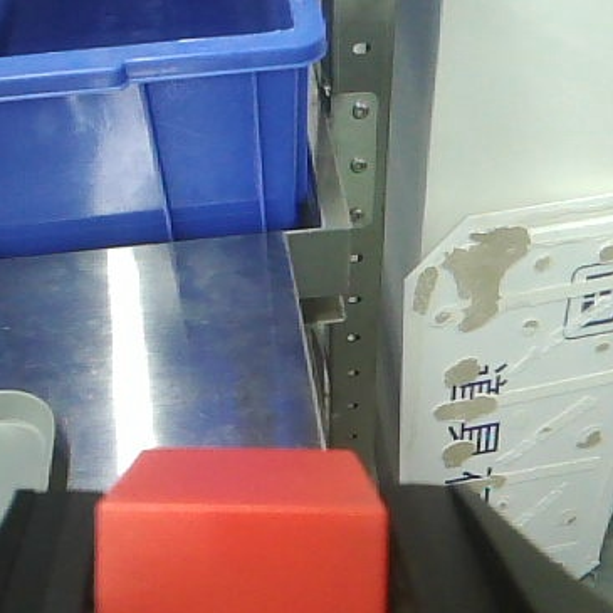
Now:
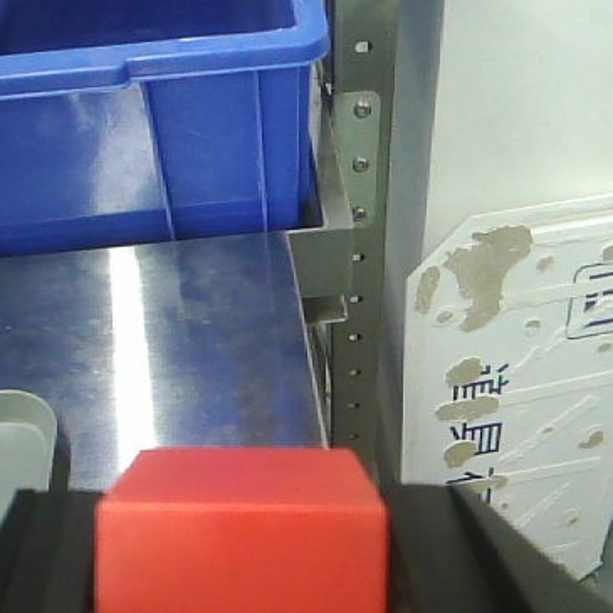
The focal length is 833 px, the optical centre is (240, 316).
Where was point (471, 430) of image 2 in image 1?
[469, 430]
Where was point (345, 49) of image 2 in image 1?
[343, 50]
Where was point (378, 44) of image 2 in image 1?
[376, 45]
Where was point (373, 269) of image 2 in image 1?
[371, 270]
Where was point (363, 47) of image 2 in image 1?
[361, 49]
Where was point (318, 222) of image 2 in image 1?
[316, 223]
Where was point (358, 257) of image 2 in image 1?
[356, 258]
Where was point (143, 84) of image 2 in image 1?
[141, 86]
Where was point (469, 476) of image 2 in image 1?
[467, 476]
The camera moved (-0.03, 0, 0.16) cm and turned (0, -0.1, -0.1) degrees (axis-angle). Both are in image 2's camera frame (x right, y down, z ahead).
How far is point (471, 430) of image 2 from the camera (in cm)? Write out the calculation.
Same point in image 1: (469, 430)
Lens distortion: small
With the camera's turn undone = (469, 430) rotated by (0, 0.1, 0.1) degrees = (470, 430)
Parallax in x = 470 − 471 = -1 px, too small to triangulate
Estimated depth ≈ 99.9 cm
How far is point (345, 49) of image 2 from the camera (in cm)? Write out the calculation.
Same point in image 1: (343, 50)
Lens distortion: small
With the camera's turn undone = (343, 50) rotated by (0, 0.1, 0.1) degrees = (345, 50)
Parallax in y = 50 − 49 = 1 px, too small to triangulate
Estimated depth ≈ 65.2 cm
